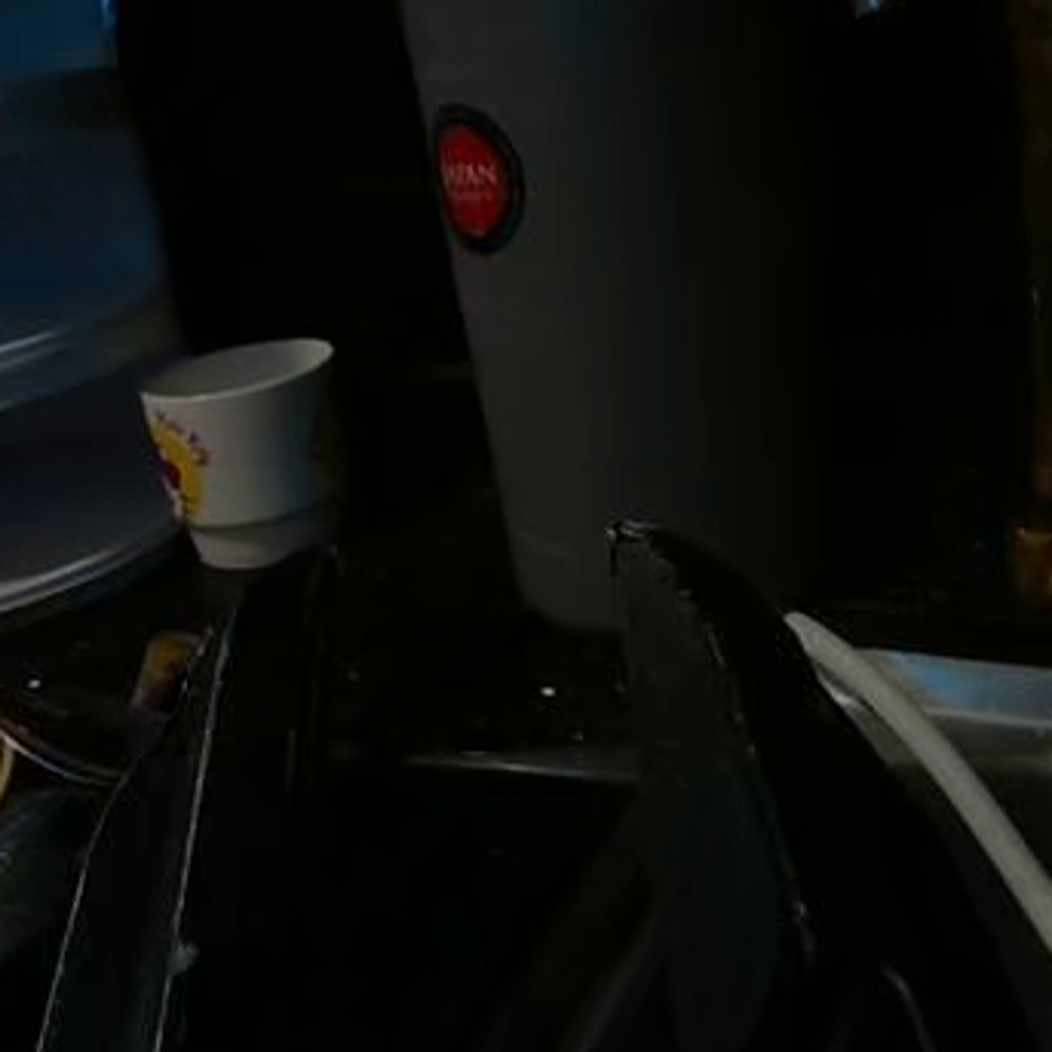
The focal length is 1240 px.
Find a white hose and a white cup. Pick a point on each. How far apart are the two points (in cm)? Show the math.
White hose: at (897, 716), depth ≈ 34.1 cm
White cup: at (243, 418), depth ≈ 47.6 cm
Offset in the image plane ≈ 21.1 cm
Depth offset = 47.6 − 34.1 = 13.5 cm
Total distance = √(offset in the image plane² + depth offset²) = √(21.1² + 13.5²) = 25.0 cm
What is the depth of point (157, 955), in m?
0.064
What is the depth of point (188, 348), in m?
0.551
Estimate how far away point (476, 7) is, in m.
0.346
